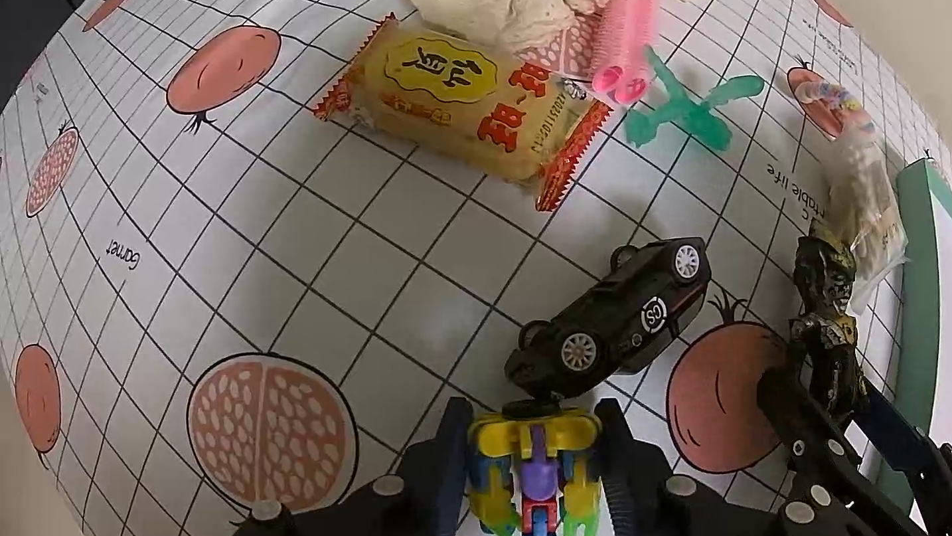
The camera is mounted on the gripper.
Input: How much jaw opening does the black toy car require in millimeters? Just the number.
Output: 29
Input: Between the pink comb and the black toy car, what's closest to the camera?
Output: black toy car
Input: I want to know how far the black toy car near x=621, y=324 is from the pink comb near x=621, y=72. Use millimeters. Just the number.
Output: 105
